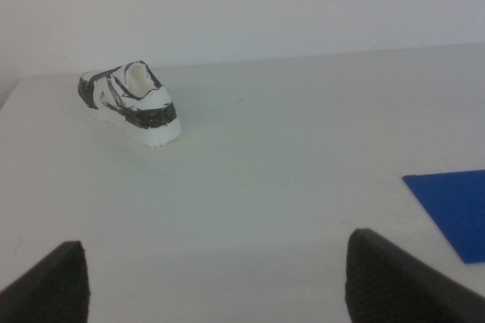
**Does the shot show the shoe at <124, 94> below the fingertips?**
No

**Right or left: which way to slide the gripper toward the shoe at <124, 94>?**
Left

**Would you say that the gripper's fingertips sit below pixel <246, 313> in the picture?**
No

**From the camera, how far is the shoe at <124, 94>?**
0.434 m

